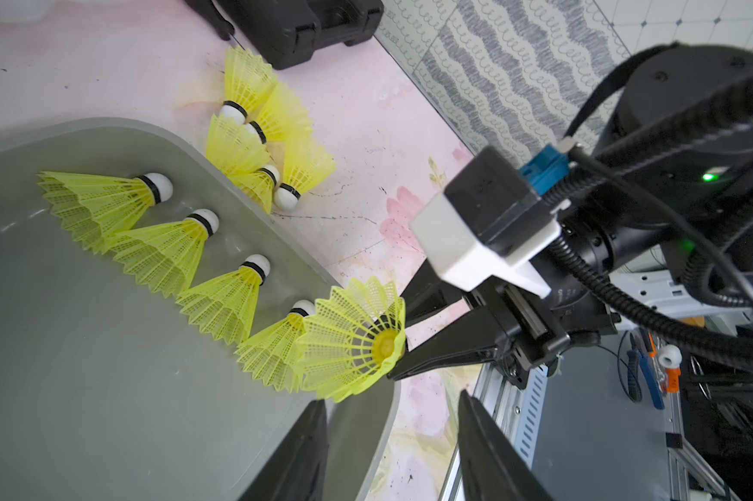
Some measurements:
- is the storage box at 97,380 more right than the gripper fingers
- no
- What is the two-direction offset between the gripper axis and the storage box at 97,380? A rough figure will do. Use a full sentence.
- Move the gripper 227 millimetres to the left and 95 millimetres down.
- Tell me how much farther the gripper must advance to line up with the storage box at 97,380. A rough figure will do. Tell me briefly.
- Estimated 95 millimetres.
